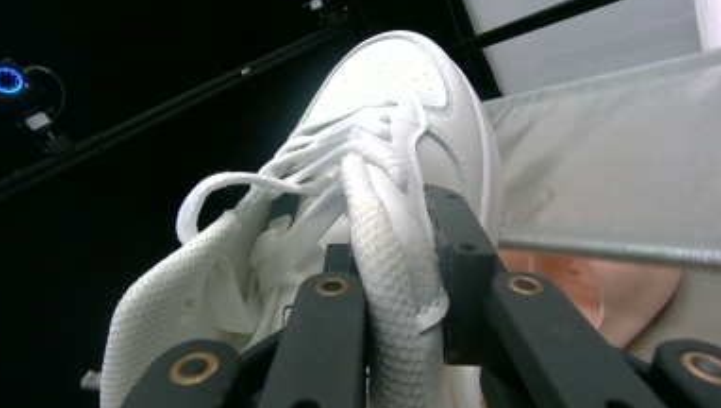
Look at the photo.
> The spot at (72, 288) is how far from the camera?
Around 1.033 metres.
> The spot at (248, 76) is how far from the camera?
Around 1.236 metres.
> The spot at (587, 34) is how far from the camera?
Around 1.492 metres.
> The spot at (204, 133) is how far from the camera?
Around 1.187 metres.
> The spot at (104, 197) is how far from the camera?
Around 1.057 metres.
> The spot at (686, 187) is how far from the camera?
Around 0.214 metres.
